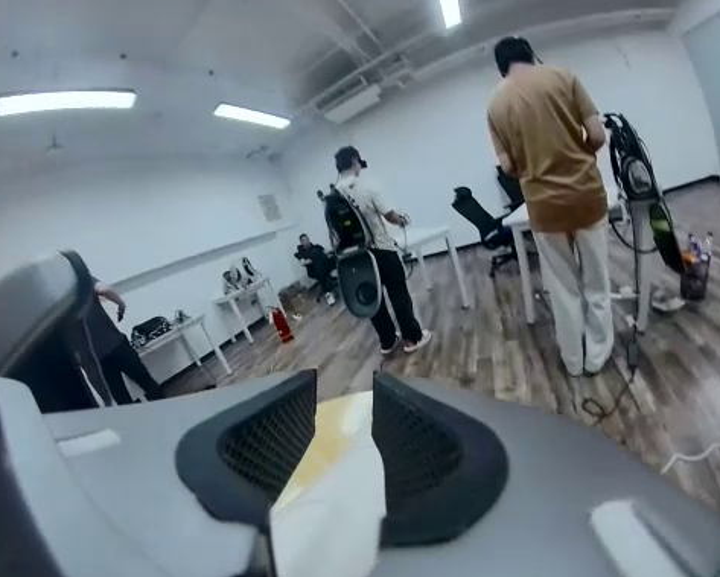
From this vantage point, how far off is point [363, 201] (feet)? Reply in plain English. It's about 4.2 feet away.
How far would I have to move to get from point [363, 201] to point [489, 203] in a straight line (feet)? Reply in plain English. Roughly 7.8 feet in a straight line.
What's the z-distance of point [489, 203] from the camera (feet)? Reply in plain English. It's 9.1 feet away.
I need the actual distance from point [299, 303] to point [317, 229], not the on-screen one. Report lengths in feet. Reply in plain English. I'd say 4.6 feet.
